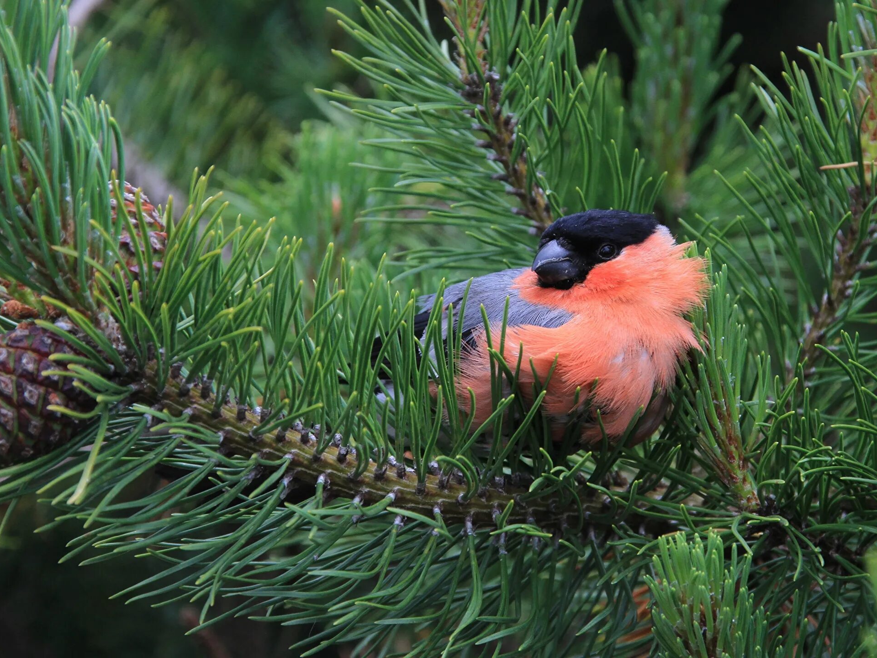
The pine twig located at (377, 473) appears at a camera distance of 32.0 cm.
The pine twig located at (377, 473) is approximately 1.2 cm in width.
